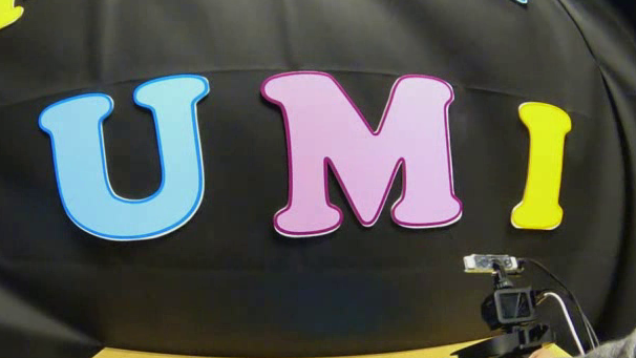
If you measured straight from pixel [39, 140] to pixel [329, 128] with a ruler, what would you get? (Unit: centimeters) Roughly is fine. approx. 55 centimeters
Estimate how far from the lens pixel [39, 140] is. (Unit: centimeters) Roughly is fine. approx. 49 centimeters
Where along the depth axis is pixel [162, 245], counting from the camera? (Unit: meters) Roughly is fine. approx. 0.55 meters
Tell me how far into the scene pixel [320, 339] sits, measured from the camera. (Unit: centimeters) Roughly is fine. approx. 64 centimeters
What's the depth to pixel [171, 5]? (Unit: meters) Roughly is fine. approx. 0.55 meters
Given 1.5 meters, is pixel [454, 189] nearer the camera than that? yes
